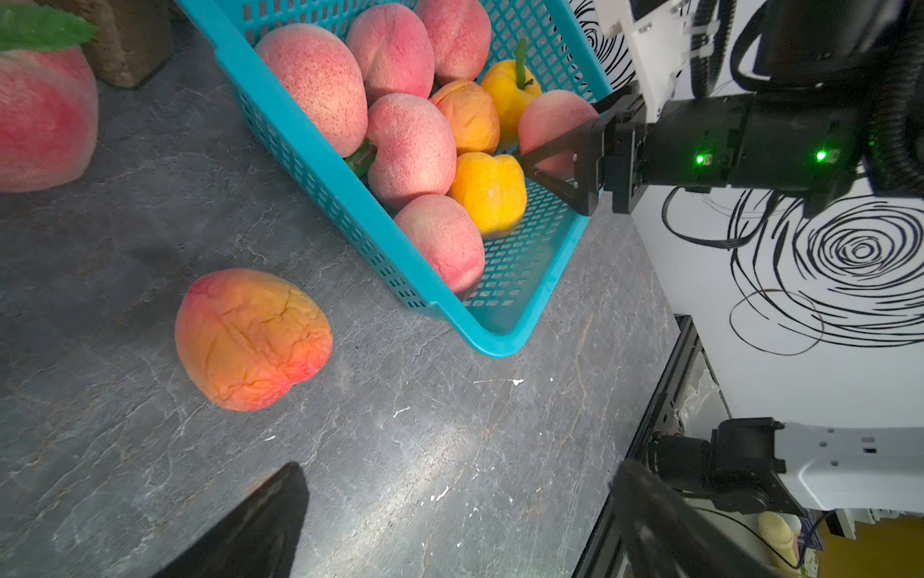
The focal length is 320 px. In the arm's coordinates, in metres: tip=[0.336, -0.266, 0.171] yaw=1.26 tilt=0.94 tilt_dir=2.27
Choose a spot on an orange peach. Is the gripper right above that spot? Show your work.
Orange peach: pixel (251, 332)
Going straight down, the gripper lands at: (317, 429)
Error right in the picture ≈ -0.051 m
Error up in the picture ≈ 0.049 m
Picture right, in the arm's axes = (cos(yaw), sin(yaw)) = (cos(1.26), sin(1.26)) = (0.306, 0.952)
Picture up, in the arm's axes = (-sin(yaw), cos(yaw)) = (-0.952, 0.306)
Move = error right × picture right + error up × picture up = -0.051 × (0.306, 0.952) + 0.049 × (-0.952, 0.306) = (-0.062, -0.034) m
Goal = tip + move = (0.336, -0.266) + (-0.062, -0.034) = (0.274, -0.300) m
Distance to move = √((-0.062)² + (-0.034)²) = 0.071 m
Lined up (within 0.02 m)? 0.071 ≥ 0.02, so no
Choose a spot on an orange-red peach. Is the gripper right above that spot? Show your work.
Orange-red peach: pixel (434, 221)
Going straight down, the gripper lands at: (317, 429)
Error right in the picture ≈ 0.041 m
Error up in the picture ≈ 0.127 m
Picture right, in the arm's axes = (cos(yaw), sin(yaw)) = (cos(1.26), sin(1.26)) = (0.306, 0.952)
Picture up, in the arm's axes = (-sin(yaw), cos(yaw)) = (-0.952, 0.306)
Move = error right × picture right + error up × picture up = 0.041 × (0.306, 0.952) + 0.127 × (-0.952, 0.306) = (-0.108, 0.078) m
Goal = tip + move = (0.336, -0.266) + (-0.108, 0.078) = (0.228, -0.188) m
Distance to move = √((-0.108)² + 0.078²) = 0.133 m
Lined up (within 0.02 m)? 0.133 ≥ 0.02, so no
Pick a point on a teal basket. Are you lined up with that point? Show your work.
Teal basket: pixel (495, 318)
Going straight down, the gripper lands at: (317, 429)
Error right in the picture ≈ 0.085 m
Error up in the picture ≈ 0.067 m
Picture right, in the arm's axes = (cos(yaw), sin(yaw)) = (cos(1.26), sin(1.26)) = (0.306, 0.952)
Picture up, in the arm's axes = (-sin(yaw), cos(yaw)) = (-0.952, 0.306)
Move = error right × picture right + error up × picture up = 0.085 × (0.306, 0.952) + 0.067 × (-0.952, 0.306) = (-0.038, 0.101) m
Goal = tip + move = (0.336, -0.266) + (-0.038, 0.101) = (0.298, -0.165) m
Distance to move = √((-0.038)² + 0.101²) = 0.108 m
Lined up (within 0.02 m)? 0.108 ≥ 0.02, so no
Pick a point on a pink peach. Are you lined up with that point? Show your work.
Pink peach: pixel (313, 65)
Going straight down, the gripper lands at: (317, 429)
Error right in the picture ≈ -0.045 m
Error up in the picture ≈ 0.195 m
Picture right, in the arm's axes = (cos(yaw), sin(yaw)) = (cos(1.26), sin(1.26)) = (0.306, 0.952)
Picture up, in the arm's axes = (-sin(yaw), cos(yaw)) = (-0.952, 0.306)
Move = error right × picture right + error up × picture up = -0.045 × (0.306, 0.952) + 0.195 × (-0.952, 0.306) = (-0.199, 0.017) m
Goal = tip + move = (0.336, -0.266) + (-0.199, 0.017) = (0.137, -0.249) m
Distance to move = √((-0.199)² + 0.017²) = 0.200 m
Lined up (within 0.02 m)? 0.200 ≥ 0.02, so no
